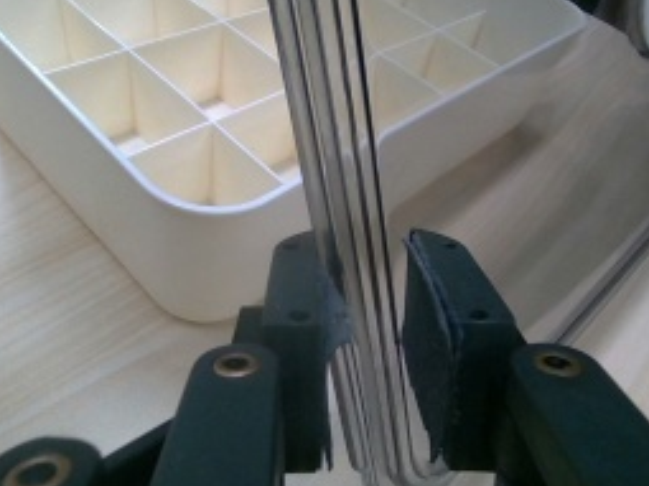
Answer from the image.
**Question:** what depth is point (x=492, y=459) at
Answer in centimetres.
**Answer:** That's 8.1 cm.

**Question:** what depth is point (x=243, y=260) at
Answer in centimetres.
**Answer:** That's 19.3 cm.

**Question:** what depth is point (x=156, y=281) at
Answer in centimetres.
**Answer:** That's 20.9 cm.

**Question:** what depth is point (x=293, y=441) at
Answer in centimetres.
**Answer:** That's 8.0 cm.

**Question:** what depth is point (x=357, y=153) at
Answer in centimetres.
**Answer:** That's 7.6 cm.

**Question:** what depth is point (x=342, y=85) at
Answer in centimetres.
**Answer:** That's 7.5 cm.

